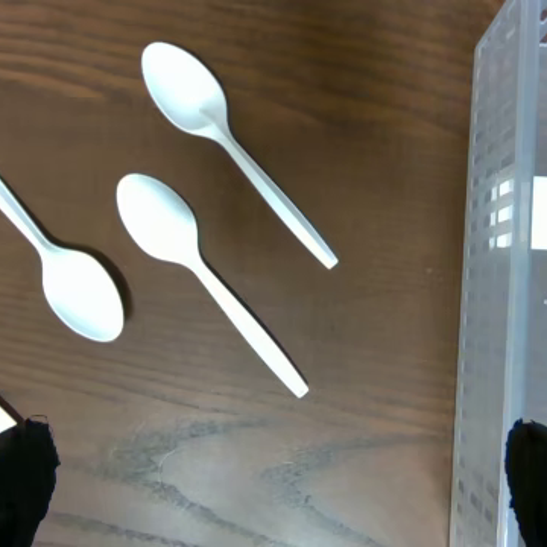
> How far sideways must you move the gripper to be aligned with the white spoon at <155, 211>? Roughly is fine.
Left by 0.07 metres
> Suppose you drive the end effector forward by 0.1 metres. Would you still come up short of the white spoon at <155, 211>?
Yes
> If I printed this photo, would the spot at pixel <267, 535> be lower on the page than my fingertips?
Yes
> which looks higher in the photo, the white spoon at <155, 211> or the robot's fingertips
The white spoon at <155, 211>
